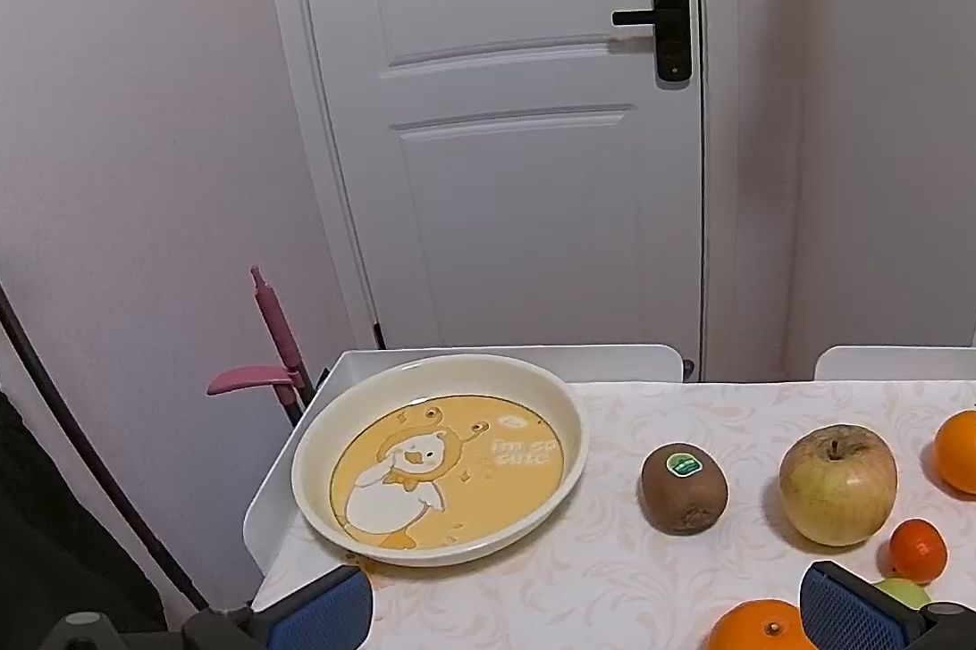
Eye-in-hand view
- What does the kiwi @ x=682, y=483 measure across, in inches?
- Roughly 2.1 in.
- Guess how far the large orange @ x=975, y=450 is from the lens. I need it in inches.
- I'd say 15.2 in.
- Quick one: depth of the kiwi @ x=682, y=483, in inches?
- That's 15.4 in.
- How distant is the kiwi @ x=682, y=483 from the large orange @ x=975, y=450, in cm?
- Somewhere around 19.9 cm.
